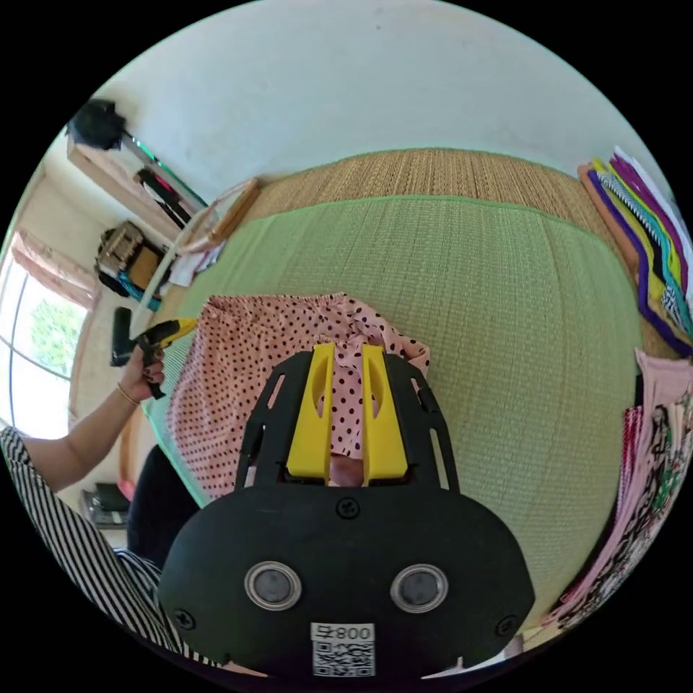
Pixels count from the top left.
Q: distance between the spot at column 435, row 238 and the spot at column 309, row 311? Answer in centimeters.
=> Estimated: 24.7 centimeters.
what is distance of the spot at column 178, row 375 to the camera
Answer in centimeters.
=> Its depth is about 44.8 centimeters.
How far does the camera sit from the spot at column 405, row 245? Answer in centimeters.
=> Somewhere near 31.0 centimeters.
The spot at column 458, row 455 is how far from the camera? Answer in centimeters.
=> Estimated at 19.6 centimeters.
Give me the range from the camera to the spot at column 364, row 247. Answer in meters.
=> About 0.339 meters from the camera.
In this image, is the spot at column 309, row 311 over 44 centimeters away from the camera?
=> no
